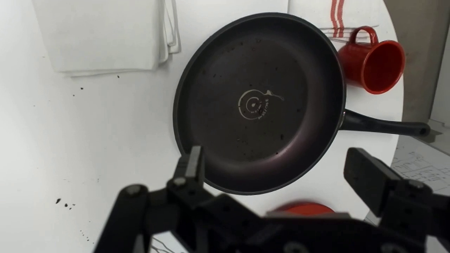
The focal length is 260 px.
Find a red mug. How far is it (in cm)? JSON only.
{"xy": [372, 66], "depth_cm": 48.0}
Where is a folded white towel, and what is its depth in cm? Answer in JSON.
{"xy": [102, 34], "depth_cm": 36.2}
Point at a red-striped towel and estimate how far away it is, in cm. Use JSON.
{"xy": [337, 17], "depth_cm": 46.6}
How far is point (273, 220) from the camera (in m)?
0.09
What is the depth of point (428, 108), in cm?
163.8
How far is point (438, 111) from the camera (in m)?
1.58
